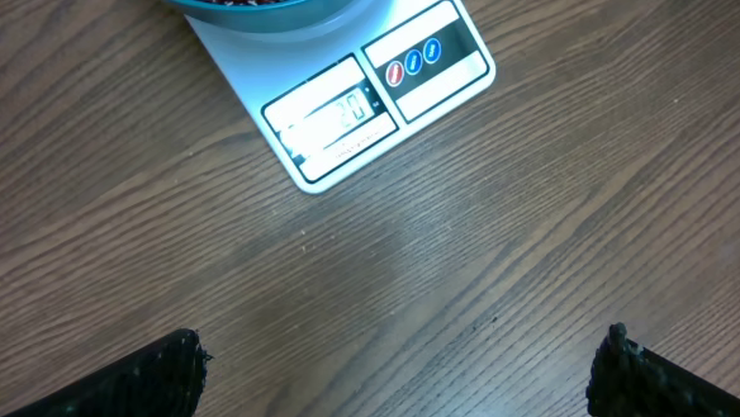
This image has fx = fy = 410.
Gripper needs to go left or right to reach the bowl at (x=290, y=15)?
Left.
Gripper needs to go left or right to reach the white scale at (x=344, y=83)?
Left.
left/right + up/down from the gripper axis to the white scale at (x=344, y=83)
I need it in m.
0.038 m to the left and 0.030 m up.
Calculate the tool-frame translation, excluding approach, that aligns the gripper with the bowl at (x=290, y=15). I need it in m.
0.057 m to the left and 0.069 m up.
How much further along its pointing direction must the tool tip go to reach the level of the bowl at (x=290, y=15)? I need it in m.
~0.156 m.
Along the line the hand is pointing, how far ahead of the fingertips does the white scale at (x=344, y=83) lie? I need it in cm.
~19.4 cm.
